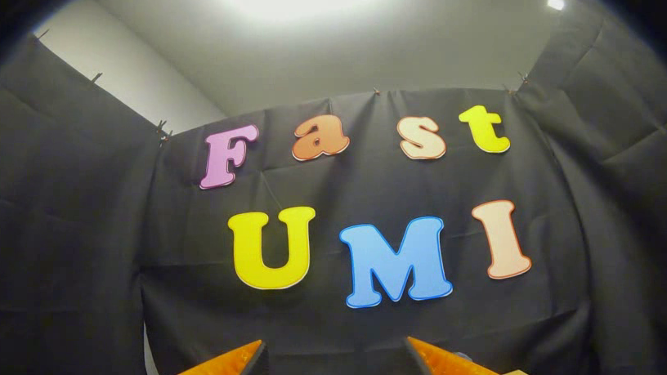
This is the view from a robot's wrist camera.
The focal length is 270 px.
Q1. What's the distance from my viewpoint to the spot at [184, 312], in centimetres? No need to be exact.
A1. It's 83 centimetres away.

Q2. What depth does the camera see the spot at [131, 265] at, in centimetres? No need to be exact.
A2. The spot at [131, 265] sits about 89 centimetres away.

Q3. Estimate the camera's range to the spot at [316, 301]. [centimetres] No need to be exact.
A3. Roughly 80 centimetres from the viewpoint.

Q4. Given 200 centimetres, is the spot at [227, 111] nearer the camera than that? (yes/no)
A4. no

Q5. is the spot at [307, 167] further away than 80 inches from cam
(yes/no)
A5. no

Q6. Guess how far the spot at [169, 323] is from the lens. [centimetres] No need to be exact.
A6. Close to 81 centimetres.

